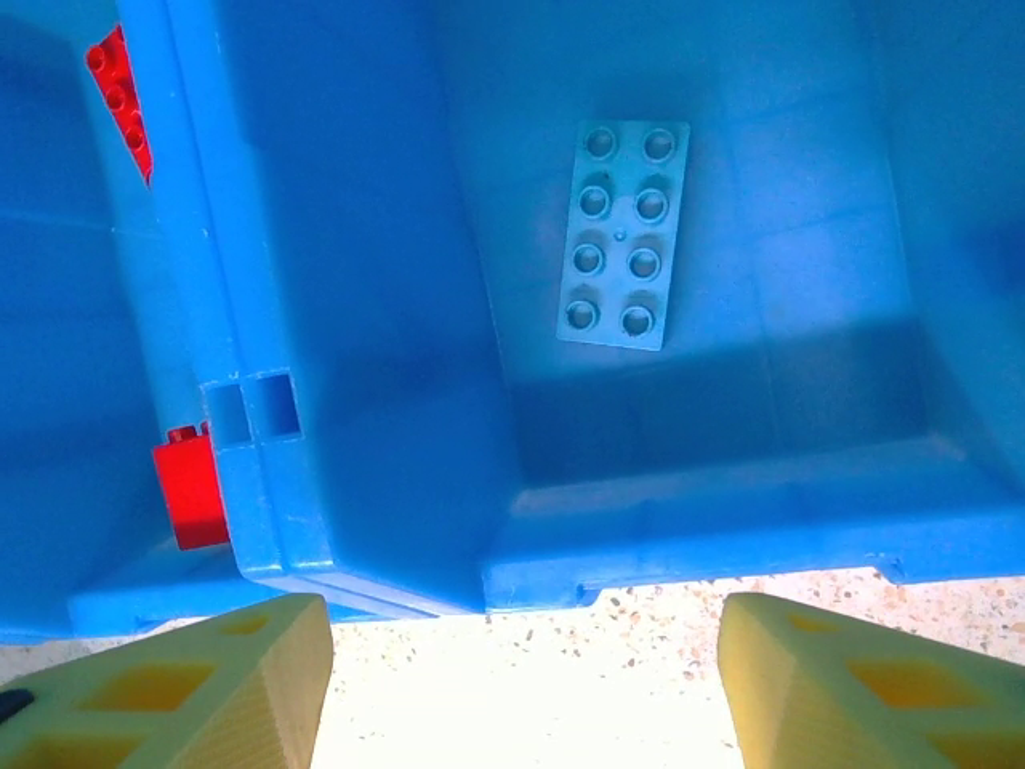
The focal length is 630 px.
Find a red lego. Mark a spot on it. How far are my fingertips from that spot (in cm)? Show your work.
Where the fingertips would meet: pixel (524, 623), depth ≈ 9.3 cm
Red lego: pixel (186, 468), depth ≈ 21.8 cm
Forward = object depth − fingertip depth = 21.8 − 9.3 = 12.5 cm
Right of the fingertips ≈ -11.6 cm
Down from the fingertips ≈ -0.7 cm
Total distance = √(forward² + right² + down²) = √(12.5² + (-11.6)² + (-0.7)²) = 17.1 cm
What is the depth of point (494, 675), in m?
0.232
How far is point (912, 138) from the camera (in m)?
0.162
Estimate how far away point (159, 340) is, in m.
0.254
